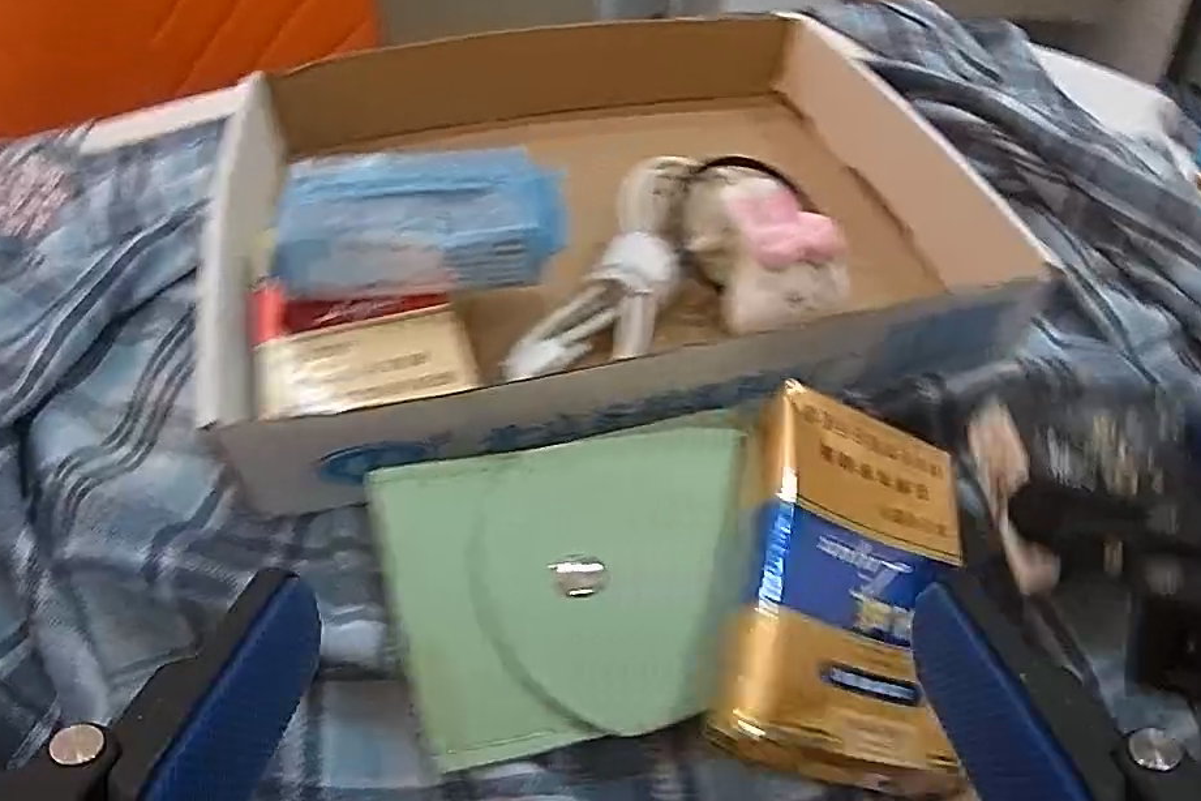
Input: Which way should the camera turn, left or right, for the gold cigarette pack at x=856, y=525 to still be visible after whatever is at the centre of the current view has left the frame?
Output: right
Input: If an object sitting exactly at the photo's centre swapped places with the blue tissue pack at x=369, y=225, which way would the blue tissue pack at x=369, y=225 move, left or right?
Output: right
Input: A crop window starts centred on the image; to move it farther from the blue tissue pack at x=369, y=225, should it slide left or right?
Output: right
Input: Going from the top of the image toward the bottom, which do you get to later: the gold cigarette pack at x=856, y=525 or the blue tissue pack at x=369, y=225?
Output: the gold cigarette pack
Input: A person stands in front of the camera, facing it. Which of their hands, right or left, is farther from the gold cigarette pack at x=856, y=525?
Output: right
